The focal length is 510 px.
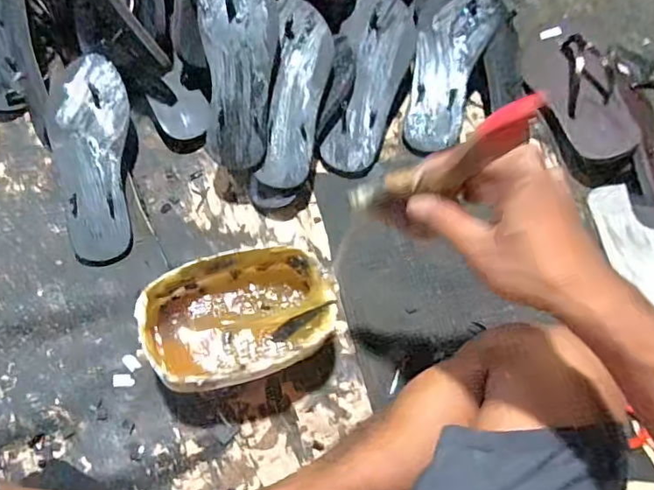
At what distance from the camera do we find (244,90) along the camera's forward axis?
59.1 centimetres

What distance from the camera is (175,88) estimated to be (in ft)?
2.137

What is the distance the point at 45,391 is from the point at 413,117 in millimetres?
560

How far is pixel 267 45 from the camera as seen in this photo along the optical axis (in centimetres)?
59.3

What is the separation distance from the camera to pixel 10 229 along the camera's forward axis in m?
0.582

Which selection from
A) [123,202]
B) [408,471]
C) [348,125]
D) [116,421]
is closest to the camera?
[408,471]

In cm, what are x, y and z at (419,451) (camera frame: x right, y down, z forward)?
(8.0, 18.7, 47.3)

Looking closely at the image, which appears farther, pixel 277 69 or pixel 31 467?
pixel 277 69

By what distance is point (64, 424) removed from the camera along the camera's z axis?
0.510 m

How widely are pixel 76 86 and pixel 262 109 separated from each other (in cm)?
23.4

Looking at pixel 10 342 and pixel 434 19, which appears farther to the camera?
pixel 434 19

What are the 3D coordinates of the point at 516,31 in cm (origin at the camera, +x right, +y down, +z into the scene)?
(26.2, -30.4, 80.4)

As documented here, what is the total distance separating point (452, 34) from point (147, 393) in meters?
0.585

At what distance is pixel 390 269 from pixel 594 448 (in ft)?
0.880

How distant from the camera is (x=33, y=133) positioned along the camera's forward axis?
2.093 ft

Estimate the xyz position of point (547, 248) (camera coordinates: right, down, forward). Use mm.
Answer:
(135, 3, 349)

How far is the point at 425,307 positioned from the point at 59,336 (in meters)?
0.428

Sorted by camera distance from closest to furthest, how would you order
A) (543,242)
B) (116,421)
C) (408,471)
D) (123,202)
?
(543,242) < (408,471) < (116,421) < (123,202)

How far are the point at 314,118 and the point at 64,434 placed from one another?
0.457 metres

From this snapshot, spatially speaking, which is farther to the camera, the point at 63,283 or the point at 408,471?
the point at 63,283

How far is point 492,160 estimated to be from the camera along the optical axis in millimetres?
358

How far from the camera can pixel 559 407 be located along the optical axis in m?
0.458

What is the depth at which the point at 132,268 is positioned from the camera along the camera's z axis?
1.928 feet
